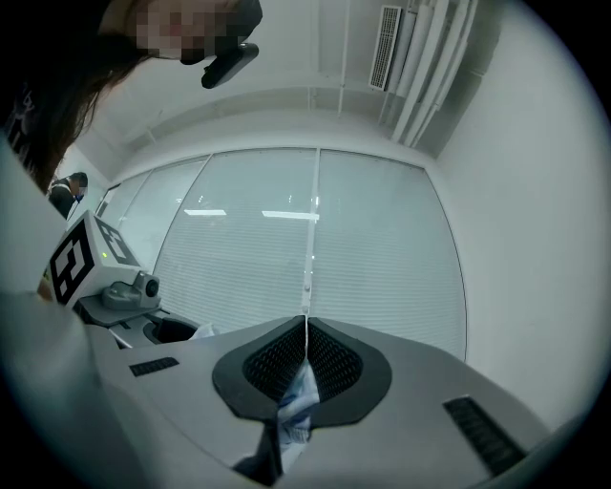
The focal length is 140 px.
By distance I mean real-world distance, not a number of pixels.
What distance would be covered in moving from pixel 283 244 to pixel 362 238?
0.457 m

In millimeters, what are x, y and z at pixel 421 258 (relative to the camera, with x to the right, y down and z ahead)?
(716, 88, 753)

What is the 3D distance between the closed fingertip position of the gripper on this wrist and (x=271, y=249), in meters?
0.691

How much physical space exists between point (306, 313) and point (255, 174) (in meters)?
1.006

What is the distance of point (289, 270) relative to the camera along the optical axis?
73.0cm

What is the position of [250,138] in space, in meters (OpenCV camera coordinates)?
(-0.543, -1.031, 1.178)

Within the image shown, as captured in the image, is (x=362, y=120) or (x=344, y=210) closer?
(x=344, y=210)

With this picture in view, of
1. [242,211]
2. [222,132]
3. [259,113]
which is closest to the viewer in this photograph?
[242,211]

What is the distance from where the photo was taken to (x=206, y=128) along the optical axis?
4.480ft

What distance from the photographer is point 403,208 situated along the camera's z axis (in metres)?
0.896

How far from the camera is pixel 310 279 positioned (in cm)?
71.1

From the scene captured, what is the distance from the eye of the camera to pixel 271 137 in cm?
118.1

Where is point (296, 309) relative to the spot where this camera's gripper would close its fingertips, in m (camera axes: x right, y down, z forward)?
(-0.039, 0.263, 0.549)

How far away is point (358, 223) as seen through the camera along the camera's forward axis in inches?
33.33

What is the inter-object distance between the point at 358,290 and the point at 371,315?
0.144 metres

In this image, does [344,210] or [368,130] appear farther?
[368,130]

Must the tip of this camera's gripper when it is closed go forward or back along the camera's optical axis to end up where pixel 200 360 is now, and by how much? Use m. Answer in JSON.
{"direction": "back", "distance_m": 0.065}

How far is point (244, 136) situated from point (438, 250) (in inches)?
76.95

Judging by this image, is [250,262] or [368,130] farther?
[368,130]

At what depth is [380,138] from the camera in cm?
123.2

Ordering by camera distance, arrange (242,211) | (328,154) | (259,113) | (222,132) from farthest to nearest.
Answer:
(259,113), (222,132), (328,154), (242,211)

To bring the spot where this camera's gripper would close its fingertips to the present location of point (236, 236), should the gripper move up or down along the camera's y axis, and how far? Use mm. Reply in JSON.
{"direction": "up", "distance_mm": 99}

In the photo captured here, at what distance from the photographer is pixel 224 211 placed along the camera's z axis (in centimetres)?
86.8

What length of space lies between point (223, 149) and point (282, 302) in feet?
4.740

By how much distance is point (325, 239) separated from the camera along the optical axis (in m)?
0.806

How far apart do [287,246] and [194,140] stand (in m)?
1.844

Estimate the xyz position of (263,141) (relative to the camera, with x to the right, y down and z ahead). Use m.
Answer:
(-0.391, -0.951, 1.147)
